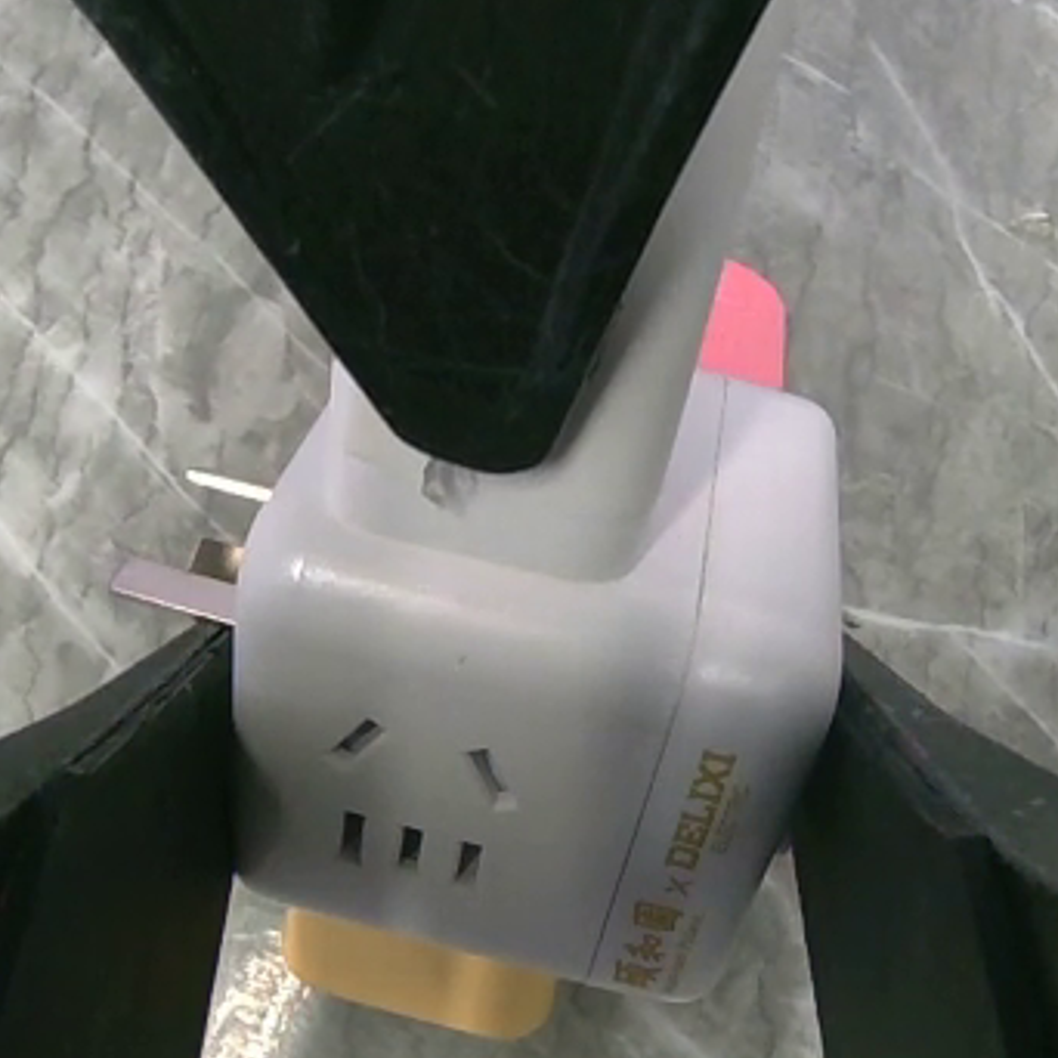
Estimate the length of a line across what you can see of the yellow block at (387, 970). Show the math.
Physical size ≈ 3.7 cm
Opposite edges: (286, 944), (550, 1014)
Size in pixels = √((550 − 286)² + (1014 − 944)²) = 273 px
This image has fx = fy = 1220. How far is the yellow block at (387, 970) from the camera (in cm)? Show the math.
Distance from the camera = focal length × physical size ÷ size in pixels = 1220 × 3.7 ÷ 273 = 16.5 cm
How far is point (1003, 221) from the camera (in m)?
0.247
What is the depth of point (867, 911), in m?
0.104
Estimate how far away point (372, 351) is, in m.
0.091
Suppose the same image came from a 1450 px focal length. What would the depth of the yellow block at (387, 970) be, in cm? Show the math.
Distance from the camera = focal length × physical size ÷ size in pixels = 1450 × 3.7 ÷ 273 = 19.7 cm
